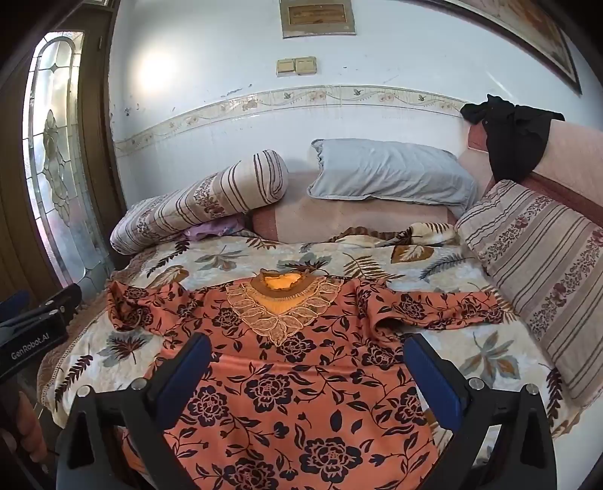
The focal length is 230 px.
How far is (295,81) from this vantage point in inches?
30.06

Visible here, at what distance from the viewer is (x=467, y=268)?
568mm

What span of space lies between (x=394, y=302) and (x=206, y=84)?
117.0 centimetres

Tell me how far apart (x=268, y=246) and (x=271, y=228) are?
7.9 cm

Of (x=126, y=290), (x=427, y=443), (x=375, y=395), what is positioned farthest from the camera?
(x=126, y=290)

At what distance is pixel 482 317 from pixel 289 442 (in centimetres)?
44.7

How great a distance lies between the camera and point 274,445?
0.245 meters

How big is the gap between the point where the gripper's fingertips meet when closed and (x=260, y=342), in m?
0.329

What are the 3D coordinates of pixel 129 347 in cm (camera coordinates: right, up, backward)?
(-39.7, -18.3, -38.8)

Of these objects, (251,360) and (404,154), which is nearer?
(251,360)

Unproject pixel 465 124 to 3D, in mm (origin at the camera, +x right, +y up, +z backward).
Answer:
(765, 680, -760)

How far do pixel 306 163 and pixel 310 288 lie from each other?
2.148 ft

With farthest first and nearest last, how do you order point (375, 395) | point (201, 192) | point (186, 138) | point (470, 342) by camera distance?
point (186, 138) → point (201, 192) → point (470, 342) → point (375, 395)

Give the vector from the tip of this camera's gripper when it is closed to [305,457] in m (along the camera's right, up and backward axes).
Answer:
(-0.002, -0.215, -0.101)

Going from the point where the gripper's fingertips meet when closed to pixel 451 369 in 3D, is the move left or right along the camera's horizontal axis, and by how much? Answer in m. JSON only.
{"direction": "right", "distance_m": 0.060}

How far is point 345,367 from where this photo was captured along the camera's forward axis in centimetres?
34.7

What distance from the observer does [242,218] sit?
0.808 meters

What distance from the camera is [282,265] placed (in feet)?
2.194

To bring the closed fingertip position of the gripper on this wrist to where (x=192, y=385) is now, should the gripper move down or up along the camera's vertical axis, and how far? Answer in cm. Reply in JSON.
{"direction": "down", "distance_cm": 2.0}

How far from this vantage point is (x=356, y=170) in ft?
2.109

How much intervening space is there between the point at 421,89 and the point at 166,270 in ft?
4.137

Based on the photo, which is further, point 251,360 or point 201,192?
point 201,192

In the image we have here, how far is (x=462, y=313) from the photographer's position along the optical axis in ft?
1.383

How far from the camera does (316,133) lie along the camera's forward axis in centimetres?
88.5

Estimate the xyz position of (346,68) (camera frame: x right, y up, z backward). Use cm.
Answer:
(17.2, 84.7, -71.3)

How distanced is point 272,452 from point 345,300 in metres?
0.354

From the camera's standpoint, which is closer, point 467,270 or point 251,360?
point 251,360
